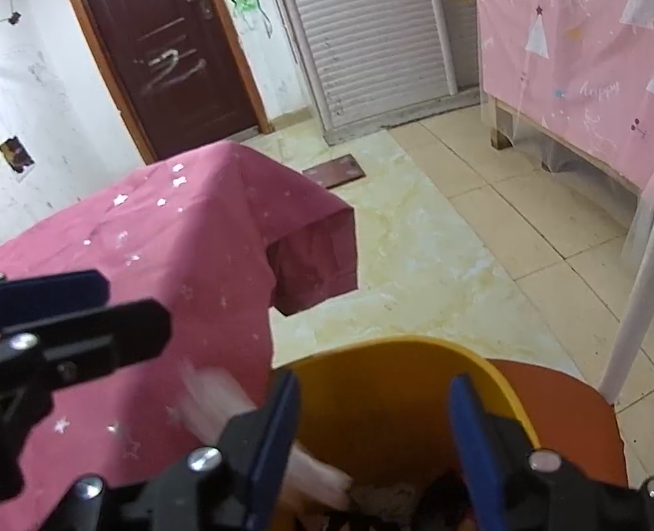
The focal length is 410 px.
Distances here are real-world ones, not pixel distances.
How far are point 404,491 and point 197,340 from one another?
0.260 meters

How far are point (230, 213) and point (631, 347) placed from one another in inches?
16.00

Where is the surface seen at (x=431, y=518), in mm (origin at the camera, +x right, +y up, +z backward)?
(87, -224, -302)

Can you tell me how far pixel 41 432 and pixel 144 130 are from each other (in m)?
2.744

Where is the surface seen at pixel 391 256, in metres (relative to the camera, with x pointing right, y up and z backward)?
(0.213, 0.030, -1.332)

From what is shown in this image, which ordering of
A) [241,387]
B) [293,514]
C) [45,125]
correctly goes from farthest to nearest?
[45,125]
[293,514]
[241,387]

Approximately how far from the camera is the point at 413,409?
0.309 m

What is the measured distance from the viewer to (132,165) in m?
2.559

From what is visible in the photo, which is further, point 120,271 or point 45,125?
point 45,125

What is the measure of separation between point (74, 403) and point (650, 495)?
223mm

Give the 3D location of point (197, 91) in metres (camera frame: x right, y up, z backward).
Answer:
(-0.865, 1.133, -2.410)

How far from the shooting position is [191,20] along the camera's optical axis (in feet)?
6.982

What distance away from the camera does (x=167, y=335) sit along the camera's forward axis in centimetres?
11.5

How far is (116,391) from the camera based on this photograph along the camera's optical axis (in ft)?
0.543

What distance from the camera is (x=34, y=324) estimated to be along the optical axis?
84mm

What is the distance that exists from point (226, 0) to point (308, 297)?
2.329 m

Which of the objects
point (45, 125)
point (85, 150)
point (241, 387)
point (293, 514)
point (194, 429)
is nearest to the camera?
point (194, 429)

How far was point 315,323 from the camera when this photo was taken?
4.007ft

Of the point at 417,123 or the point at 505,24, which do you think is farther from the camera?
the point at 417,123

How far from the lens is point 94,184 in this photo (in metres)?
2.320

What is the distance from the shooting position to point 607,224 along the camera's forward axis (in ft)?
3.671

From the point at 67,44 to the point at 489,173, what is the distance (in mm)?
2588

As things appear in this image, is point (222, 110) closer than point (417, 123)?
No
